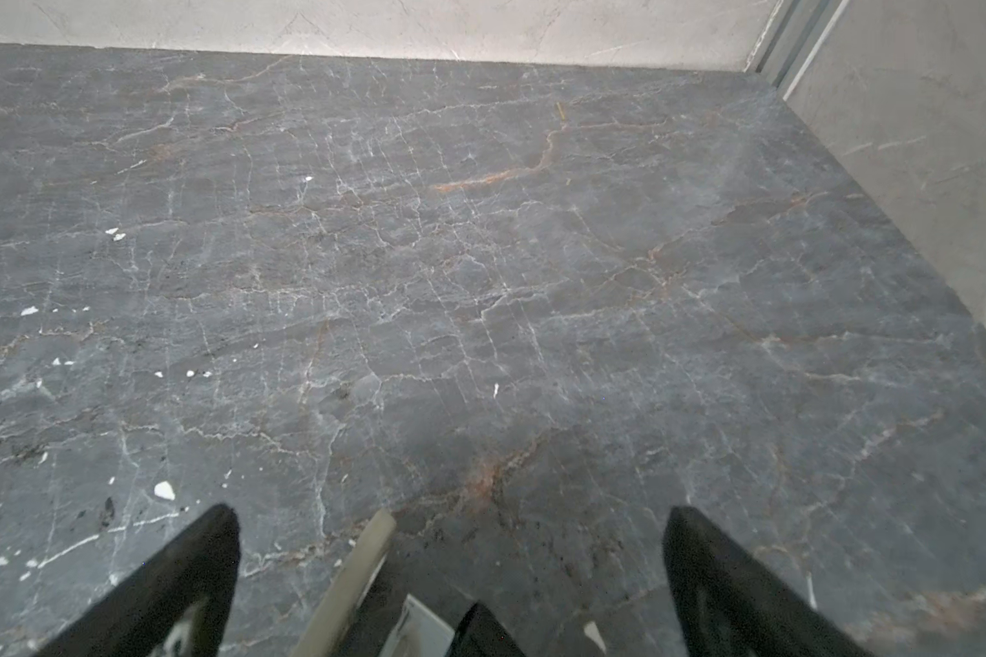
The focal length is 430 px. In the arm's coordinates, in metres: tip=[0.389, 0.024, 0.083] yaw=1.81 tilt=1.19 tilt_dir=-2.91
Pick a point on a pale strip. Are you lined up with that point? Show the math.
Pale strip: at (357, 574)
Where the gripper would land if lowered straight down: (442, 586)
Offset right in the image: about -0.024 m
Offset up in the image: about -0.002 m
Image right, in the arm's axes = (cos(yaw), sin(yaw)) = (cos(1.81), sin(1.81)) = (-0.237, 0.972)
Image up, in the arm's axes = (-sin(yaw), cos(yaw)) = (-0.972, -0.237)
Move = offset right * image right + offset up * image up = -0.024 * (-0.237, 0.972) + (-0.002) * (-0.972, -0.237) = (0.008, -0.023) m
New position = tip + move = (0.389, 0.024) + (0.008, -0.023) = (0.397, 0.001) m
Length of the move = sqrt(0.008^2 + (-0.023)^2) = 0.024 m
Lined up (within 0.02 m)? 0.024 >= 0.02, so no
